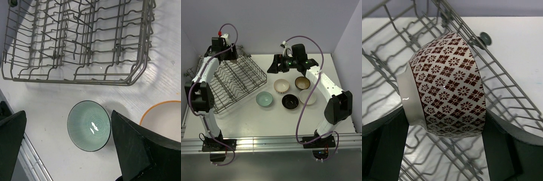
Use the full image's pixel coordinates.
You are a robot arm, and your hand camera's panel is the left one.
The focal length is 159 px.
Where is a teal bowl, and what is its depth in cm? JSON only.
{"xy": [89, 125], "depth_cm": 39.8}
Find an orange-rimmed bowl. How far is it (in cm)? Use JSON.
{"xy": [172, 120], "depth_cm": 30.5}
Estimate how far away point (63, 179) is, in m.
0.449
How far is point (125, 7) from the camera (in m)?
0.381
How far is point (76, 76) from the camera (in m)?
0.451
